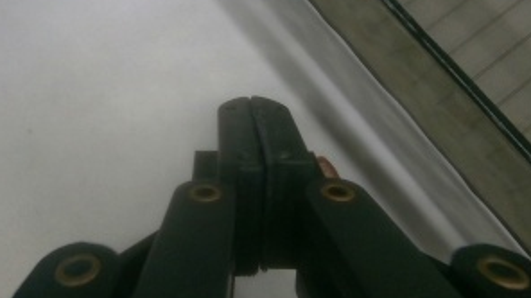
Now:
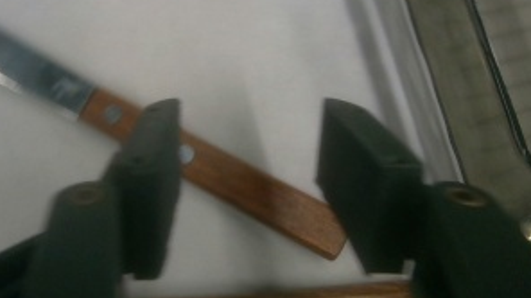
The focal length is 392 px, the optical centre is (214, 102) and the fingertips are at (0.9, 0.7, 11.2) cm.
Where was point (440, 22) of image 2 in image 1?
[392, 50]
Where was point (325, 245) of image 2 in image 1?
out of view
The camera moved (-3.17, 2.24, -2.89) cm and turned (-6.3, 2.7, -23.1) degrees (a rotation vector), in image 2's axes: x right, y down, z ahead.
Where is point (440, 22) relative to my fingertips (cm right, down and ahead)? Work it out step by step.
In image 1: (392, 50)
Lens distortion: small
Without the rotation = (392, 50) rotated by (6.3, -2.7, 23.1) degrees = (387, 78)
Shift in y = 78 - 22 = 56 px
Pixels from centre = 78 - 102 = -24 px
Depth = (focal length * move down - pixels from centre * move ahead) / shift = (392 * 2.24 - (-24) * (-2.89)) / 56 = (878.08 - 69.36) / 56 = 808.72 / 56 = 14.4 cm
Right of the camera = (x - centre x) * depth / focal length = (440 - 214) * 14.4 / 392 = 8.3 cm
Down from the camera = (y - centre y) * depth / focal length = (22 - 102) * 14.4 / 392 = -2.9 cm
Offset = (right, down, depth) - fingertips = (8.3, -2.9, 14.4) - (0.9, 0.7, 11.2) = (7.4, -3.6, 3.2) cm
Between the fingers? no
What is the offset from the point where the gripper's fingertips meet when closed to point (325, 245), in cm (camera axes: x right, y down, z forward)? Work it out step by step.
In image 1: out of view, so can't triangulate
Depth by eye ≈ 13.1 cm
Right of the camera = (x - centre x) * depth / focal length = (325 - 214) * 13.1 / 392 = 3.7 cm
Down from the camera = (y - centre y) * depth / focal length = (245 - 102) * 13.1 / 392 = 4.8 cm
Offset = (right, down, depth) - fingertips = (3.7, 4.8, 13.1) - (0.9, 0.7, 11.2) = (2.8, 4.1, 1.9) cm
Between the fingers? no
